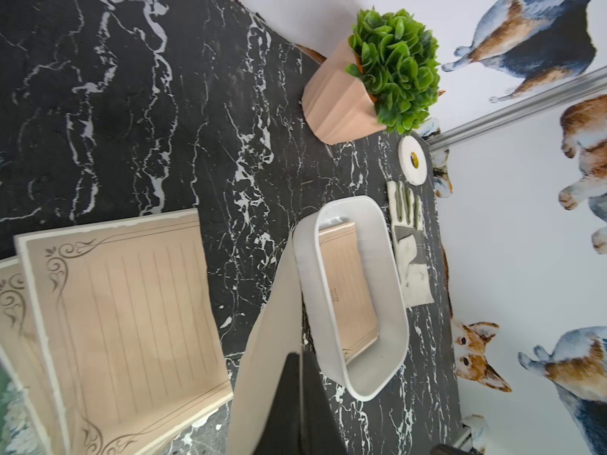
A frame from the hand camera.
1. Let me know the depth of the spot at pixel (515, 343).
About 61.2 cm.
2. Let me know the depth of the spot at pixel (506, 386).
About 61.8 cm.
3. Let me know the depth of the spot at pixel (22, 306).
About 18.2 cm.
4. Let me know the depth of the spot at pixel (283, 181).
About 36.7 cm.
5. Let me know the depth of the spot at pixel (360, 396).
About 31.4 cm.
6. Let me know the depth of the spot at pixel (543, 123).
About 61.1 cm.
